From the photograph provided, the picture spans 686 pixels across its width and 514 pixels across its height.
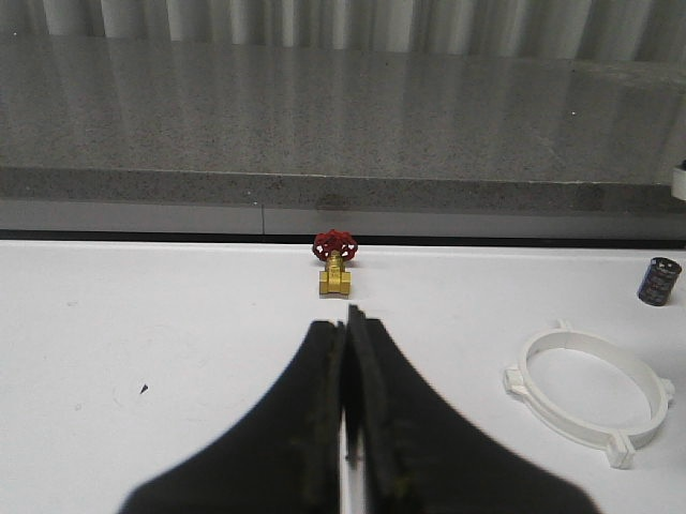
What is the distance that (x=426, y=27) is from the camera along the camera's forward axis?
1.067 meters

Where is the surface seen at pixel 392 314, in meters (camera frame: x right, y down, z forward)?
(0.051, 0.085, 0.549)

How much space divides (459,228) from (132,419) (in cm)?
41.9

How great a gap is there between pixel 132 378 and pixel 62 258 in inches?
8.79

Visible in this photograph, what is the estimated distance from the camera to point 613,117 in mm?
805

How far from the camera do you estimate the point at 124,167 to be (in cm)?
59.4

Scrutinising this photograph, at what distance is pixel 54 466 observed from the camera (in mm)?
387

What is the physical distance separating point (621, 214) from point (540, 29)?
58.9 cm

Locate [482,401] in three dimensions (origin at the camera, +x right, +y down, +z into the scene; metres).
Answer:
(0.120, 0.145, 0.457)

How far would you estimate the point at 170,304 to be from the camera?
0.547 meters

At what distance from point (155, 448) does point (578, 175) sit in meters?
0.530

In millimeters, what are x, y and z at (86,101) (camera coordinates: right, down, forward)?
(-377, -194, 776)

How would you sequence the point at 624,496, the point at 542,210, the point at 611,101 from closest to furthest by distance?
the point at 624,496, the point at 542,210, the point at 611,101

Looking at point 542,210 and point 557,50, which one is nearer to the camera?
point 542,210

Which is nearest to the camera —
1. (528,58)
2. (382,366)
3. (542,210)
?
(382,366)

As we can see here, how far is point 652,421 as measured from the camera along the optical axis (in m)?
0.434

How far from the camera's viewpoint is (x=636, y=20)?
3.463 feet

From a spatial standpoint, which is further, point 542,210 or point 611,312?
point 542,210

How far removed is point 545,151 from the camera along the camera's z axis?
68.3cm

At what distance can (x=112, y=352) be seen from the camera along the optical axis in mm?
486

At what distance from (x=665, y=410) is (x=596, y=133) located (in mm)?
427

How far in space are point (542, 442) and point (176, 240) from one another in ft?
1.505

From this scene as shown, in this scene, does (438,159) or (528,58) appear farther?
(528,58)
